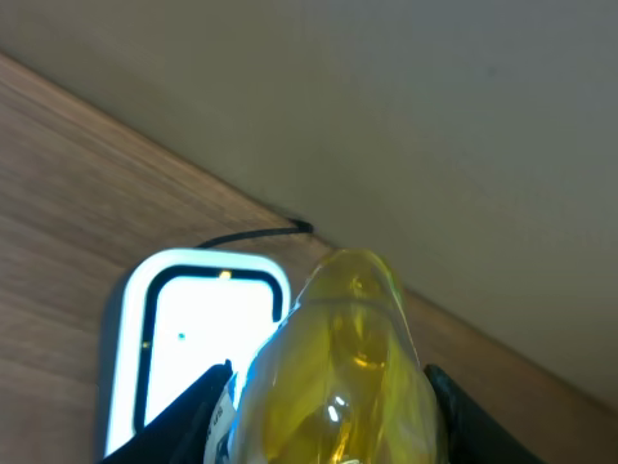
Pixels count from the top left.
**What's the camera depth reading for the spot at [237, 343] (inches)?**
8.6 in

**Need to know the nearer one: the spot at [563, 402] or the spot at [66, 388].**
the spot at [66, 388]

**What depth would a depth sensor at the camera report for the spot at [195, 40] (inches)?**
9.4 in

